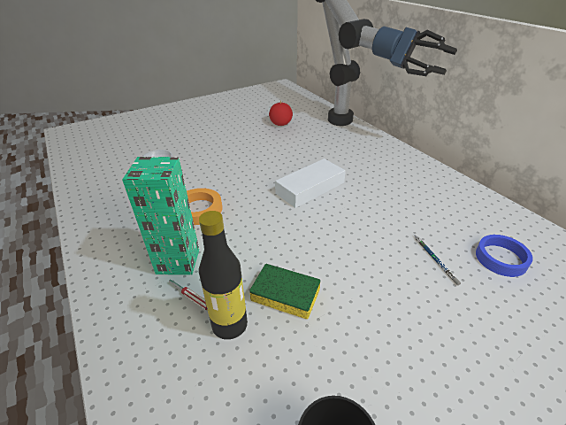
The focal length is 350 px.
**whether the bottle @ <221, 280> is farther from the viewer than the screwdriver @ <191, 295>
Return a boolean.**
false

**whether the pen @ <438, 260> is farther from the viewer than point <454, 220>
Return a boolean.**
false

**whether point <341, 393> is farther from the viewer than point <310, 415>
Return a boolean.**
true

